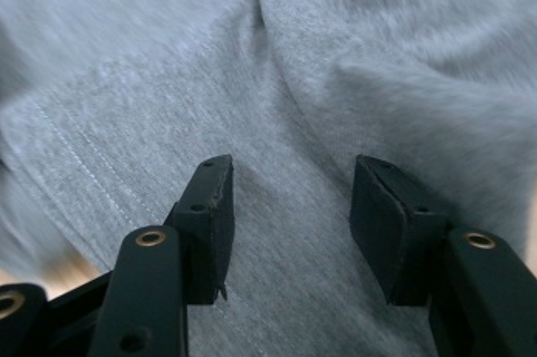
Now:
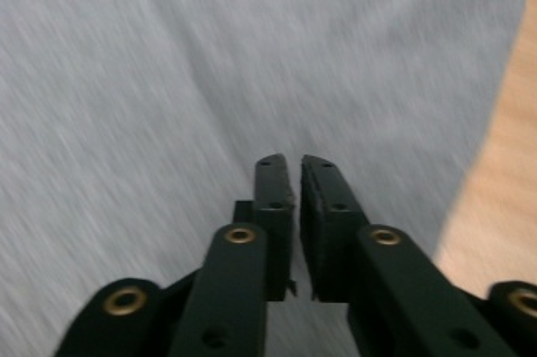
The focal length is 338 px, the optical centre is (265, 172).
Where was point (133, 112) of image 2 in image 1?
hidden
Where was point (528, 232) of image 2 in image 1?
out of view
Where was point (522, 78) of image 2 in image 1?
out of view
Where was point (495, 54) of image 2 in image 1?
out of view
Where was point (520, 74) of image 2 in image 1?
out of view
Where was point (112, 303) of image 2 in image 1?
on the gripper
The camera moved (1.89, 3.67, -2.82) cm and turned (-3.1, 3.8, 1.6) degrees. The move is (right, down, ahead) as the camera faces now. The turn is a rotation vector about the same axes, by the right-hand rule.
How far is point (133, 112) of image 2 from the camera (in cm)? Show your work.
In image 1: hidden, so can't triangulate
Estimated depth ~ 12.4 cm
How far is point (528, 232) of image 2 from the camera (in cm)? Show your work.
In image 1: out of view, so can't triangulate
Estimated depth ~ 12.6 cm
